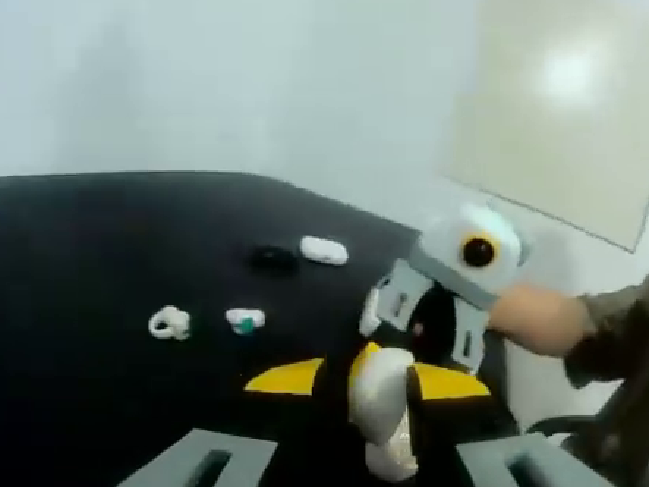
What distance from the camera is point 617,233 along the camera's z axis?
1.682 ft

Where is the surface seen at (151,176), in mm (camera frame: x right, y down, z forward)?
(-345, -122, 534)

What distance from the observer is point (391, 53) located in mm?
675

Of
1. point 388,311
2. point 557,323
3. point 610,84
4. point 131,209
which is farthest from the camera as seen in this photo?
point 610,84

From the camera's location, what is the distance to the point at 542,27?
48.5cm

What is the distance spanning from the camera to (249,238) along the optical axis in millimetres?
385

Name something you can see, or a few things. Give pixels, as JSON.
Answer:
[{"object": "matte black table", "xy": [21, 286]}]

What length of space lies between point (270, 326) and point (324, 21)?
0.855 metres

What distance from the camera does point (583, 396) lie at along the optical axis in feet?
1.873

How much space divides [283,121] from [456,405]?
2.873 feet

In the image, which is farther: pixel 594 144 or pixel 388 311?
pixel 594 144

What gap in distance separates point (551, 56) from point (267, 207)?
0.752 meters

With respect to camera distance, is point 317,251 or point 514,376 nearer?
point 317,251

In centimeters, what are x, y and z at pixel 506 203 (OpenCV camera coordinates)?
(42.4, -9.0, 63.5)

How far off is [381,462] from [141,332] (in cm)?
16.0

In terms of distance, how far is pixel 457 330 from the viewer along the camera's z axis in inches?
7.71

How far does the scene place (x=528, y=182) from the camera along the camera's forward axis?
0.600 metres

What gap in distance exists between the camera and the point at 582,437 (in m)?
0.229
